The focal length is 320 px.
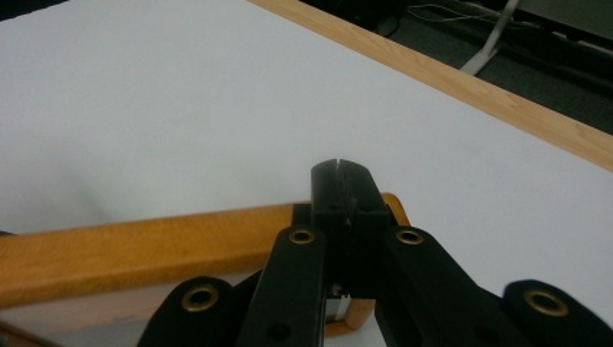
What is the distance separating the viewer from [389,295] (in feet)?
0.226

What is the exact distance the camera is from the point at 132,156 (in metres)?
0.278

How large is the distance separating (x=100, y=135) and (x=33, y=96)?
10.0cm

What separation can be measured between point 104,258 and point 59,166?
23.8 centimetres

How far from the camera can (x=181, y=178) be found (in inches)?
10.54

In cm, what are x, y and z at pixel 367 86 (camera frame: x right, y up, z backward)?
(7.1, 10.0, -36.1)

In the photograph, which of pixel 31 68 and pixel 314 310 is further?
pixel 31 68

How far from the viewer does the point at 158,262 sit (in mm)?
89

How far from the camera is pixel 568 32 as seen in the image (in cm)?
165.0

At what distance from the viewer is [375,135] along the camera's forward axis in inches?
12.25

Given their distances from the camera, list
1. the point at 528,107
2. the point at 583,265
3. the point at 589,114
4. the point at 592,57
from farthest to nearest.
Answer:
the point at 592,57 > the point at 589,114 > the point at 528,107 > the point at 583,265

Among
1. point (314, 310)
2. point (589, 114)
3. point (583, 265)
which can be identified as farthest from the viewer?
point (589, 114)

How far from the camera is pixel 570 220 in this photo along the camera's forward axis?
0.261 metres

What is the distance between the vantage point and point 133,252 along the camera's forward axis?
0.297 ft

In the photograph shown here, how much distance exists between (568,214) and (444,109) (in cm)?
14.9

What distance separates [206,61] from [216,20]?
0.100 metres

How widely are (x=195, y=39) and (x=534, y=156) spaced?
40.6 cm

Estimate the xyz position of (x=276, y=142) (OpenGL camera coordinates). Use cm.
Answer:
(-2.8, 2.9, -29.8)

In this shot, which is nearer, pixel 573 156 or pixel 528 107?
pixel 573 156

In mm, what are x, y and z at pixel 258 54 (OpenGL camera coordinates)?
(-59, 147, -388)

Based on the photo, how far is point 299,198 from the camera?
0.856ft

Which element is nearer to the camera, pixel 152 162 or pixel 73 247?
pixel 73 247

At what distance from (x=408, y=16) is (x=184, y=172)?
1961mm
